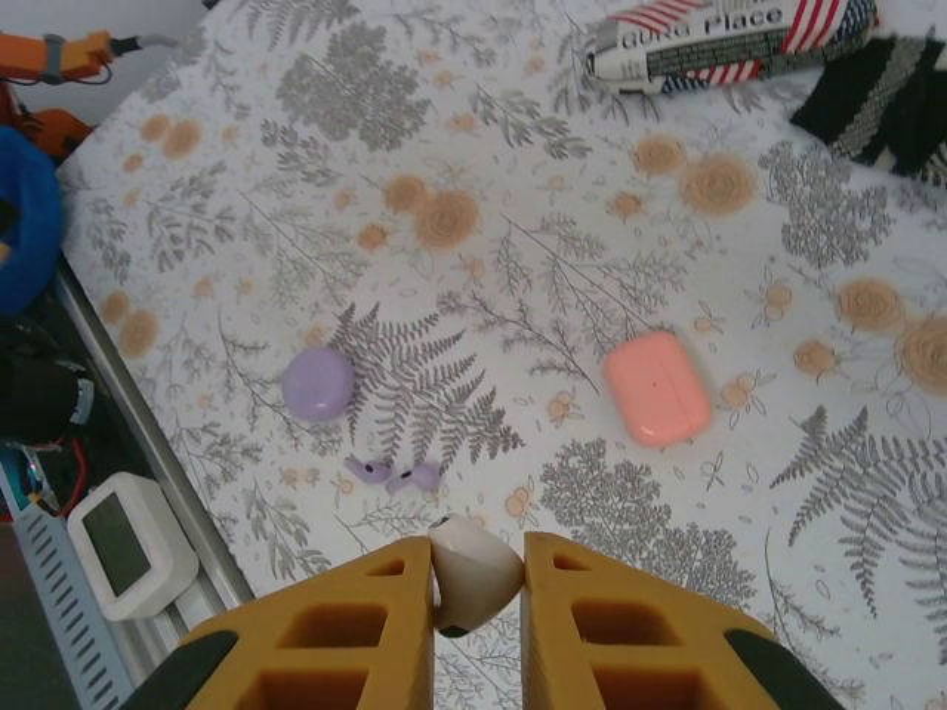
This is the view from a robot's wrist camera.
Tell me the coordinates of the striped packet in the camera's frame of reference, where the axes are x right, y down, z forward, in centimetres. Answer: (11.2, -18.5, 34.6)
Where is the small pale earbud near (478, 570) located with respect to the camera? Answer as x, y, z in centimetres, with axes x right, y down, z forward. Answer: (0.1, 3.2, 8.6)
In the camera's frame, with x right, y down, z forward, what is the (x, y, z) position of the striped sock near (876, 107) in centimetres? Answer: (22.5, -13.8, 32.3)
